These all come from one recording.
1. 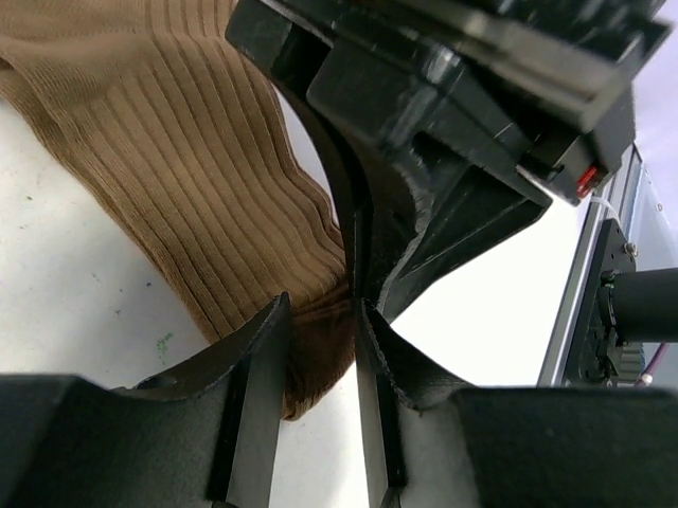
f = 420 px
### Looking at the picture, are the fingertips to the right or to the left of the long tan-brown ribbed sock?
right

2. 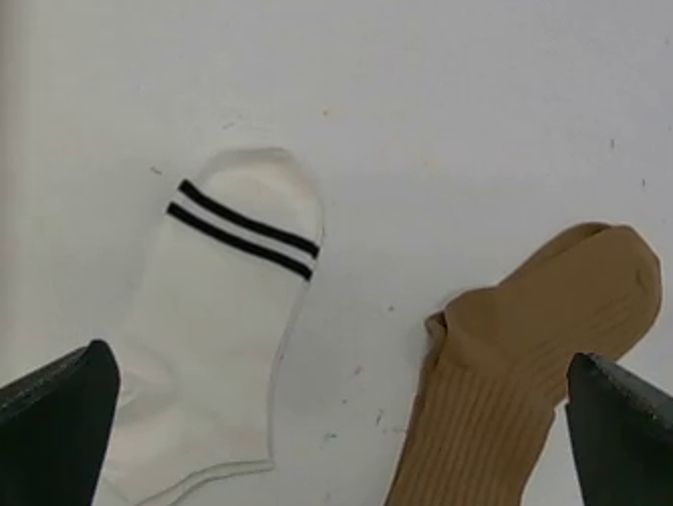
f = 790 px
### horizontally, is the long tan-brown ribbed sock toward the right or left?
right

